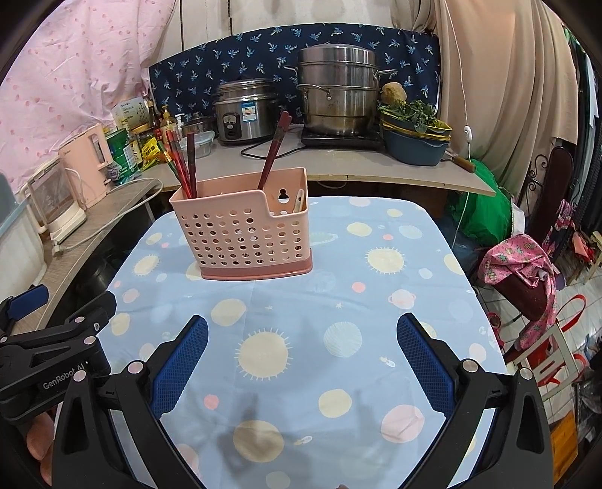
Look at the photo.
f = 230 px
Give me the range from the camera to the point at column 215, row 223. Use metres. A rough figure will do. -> about 0.29 m
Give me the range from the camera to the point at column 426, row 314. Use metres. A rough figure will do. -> about 0.28 m
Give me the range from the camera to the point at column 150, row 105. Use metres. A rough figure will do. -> about 0.76 m
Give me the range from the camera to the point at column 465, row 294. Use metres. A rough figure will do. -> about 0.30 m
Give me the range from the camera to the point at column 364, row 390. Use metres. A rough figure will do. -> about 0.22 m
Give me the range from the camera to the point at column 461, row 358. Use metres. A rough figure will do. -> about 0.22 m
